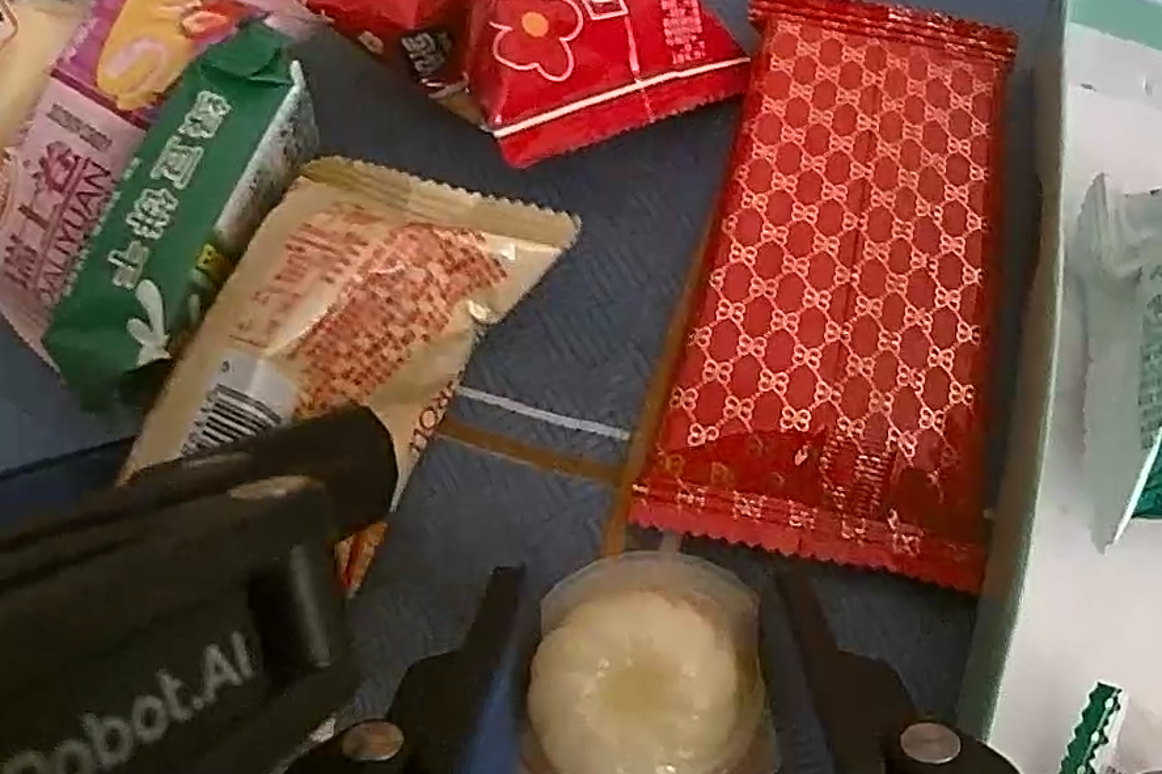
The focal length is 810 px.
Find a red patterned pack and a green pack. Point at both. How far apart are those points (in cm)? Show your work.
Red patterned pack: pixel (824, 415), depth ≈ 13.2 cm
Green pack: pixel (235, 131), depth ≈ 12.3 cm
Gap in the image plane ≈ 11.3 cm
Depth gap = 13.2 − 12.3 = 0.9 cm
Distance = √(gap in the image plane² + depth gap²) = √(11.3² + 0.9²) = 11.3 cm
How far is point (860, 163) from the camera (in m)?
0.148
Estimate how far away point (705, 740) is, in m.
0.101
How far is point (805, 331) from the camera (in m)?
0.138
